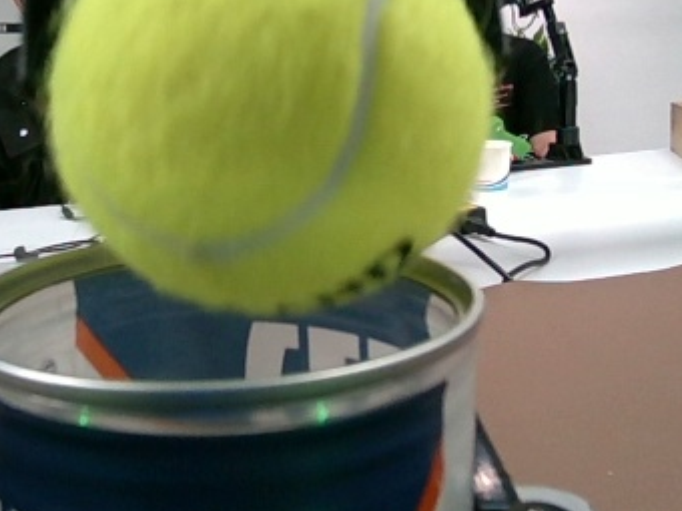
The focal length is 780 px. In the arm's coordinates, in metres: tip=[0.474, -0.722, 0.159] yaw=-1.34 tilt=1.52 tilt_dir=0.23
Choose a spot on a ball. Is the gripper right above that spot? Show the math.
Ball: pixel (265, 105)
Spot straight below the gripper: below the image
Offset right in the image ≈ 0.013 m
Offset up in the image ≈ -0.068 m (measured parallel to the ground, though from here the point appears above the landing spot)
Image right, in the arm's axes = (cos(yaw), sin(yaw)) = (cos(-1.34), sin(-1.34)) = (0.229, -0.973)
Image up, in the arm's axes = (-sin(yaw), cos(yaw)) = (0.973, 0.229)
Move = offset right × image right + offset up × image up = 0.013 × (0.229, -0.973) + (-0.068) × (0.973, 0.229) = (-0.063, -0.028) m
Goal = tip + move = (0.474, -0.722) + (-0.063, -0.028) = (0.411, -0.750) m
Length of the move = √((-0.063)² + (-0.028)²) = 0.069 m
Lined up (within 0.02 m)? 0.069 ≥ 0.02, so no
